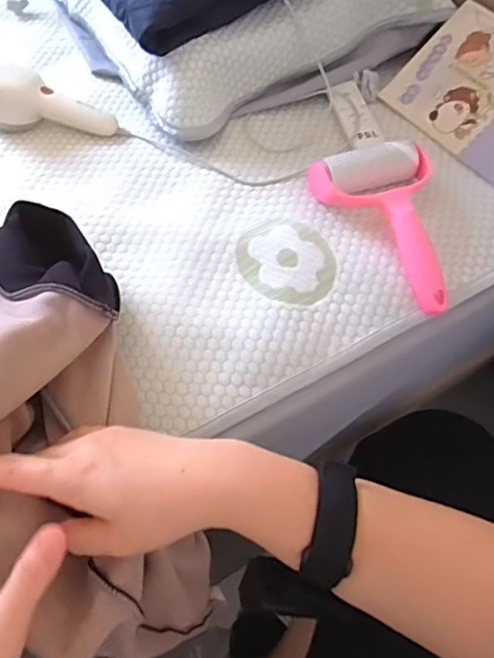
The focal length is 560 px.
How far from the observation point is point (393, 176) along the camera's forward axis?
61.7 cm

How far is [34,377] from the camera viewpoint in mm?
361

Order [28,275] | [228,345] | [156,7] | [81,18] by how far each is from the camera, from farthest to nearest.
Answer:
1. [81,18]
2. [156,7]
3. [228,345]
4. [28,275]

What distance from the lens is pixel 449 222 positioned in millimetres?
620

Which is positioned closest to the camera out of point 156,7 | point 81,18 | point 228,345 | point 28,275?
point 28,275

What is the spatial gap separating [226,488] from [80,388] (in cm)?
15.4

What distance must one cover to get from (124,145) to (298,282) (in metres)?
0.274

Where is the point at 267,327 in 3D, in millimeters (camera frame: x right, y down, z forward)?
(15, -2, 526)

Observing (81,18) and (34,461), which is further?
(81,18)

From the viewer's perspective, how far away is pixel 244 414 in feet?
1.625

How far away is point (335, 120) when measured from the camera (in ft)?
2.243

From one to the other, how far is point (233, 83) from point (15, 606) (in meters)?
0.582

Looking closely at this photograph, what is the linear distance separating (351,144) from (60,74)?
1.283ft

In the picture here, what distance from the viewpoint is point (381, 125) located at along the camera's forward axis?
2.236 ft

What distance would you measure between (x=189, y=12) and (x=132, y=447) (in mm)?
490

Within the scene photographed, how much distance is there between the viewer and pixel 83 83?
0.705 m

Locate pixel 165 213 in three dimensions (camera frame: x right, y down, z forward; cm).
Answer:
(-9.0, -12.4, 58.9)

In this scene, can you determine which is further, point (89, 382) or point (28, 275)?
point (28, 275)

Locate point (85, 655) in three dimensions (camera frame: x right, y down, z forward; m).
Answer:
(-0.101, 0.199, 0.335)

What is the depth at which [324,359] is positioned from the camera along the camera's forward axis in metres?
0.527

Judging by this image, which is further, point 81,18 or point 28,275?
point 81,18

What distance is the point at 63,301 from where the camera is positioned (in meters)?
0.407

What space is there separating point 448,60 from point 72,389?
1.921ft
